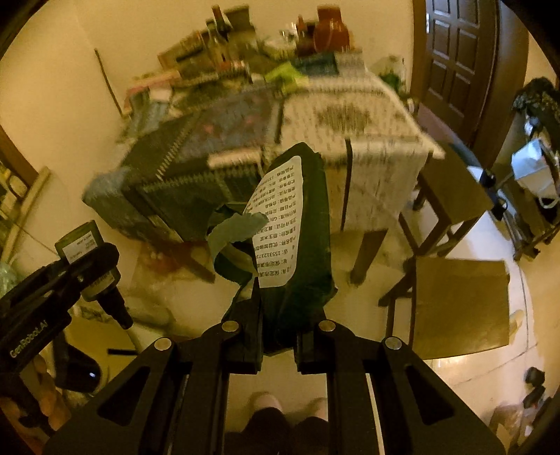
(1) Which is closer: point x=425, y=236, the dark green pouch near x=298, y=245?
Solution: dark green pouch near x=298, y=245
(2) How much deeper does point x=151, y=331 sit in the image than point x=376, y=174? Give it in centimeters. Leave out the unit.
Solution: 24.9
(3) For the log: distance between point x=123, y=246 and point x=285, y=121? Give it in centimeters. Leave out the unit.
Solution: 106.6
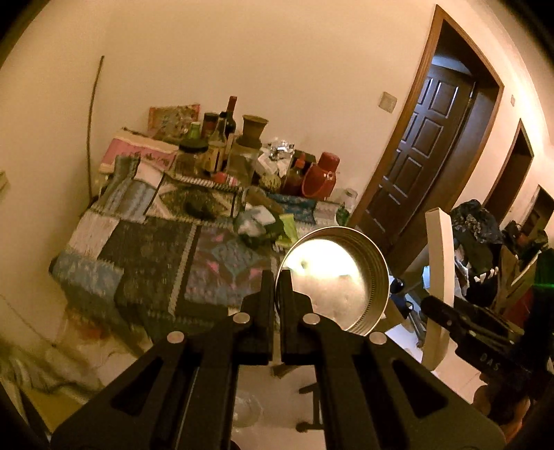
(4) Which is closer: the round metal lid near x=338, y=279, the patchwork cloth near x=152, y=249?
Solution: round metal lid
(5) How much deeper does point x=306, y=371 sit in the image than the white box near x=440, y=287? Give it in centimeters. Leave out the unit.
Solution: 74.1
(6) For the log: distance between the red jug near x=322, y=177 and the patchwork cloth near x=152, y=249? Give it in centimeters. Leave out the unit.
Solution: 51.0
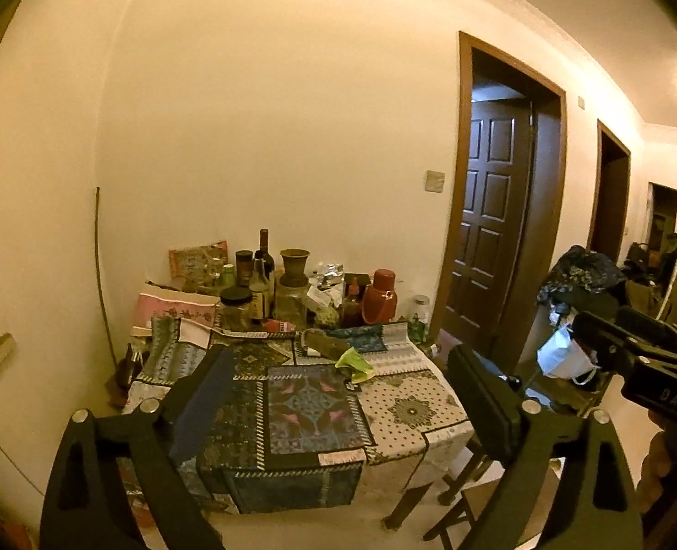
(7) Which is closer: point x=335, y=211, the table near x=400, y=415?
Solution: table near x=400, y=415
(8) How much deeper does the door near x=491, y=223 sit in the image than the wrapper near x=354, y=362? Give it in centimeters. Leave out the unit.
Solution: 111.0
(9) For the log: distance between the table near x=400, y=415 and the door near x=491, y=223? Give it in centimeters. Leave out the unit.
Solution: 166.3
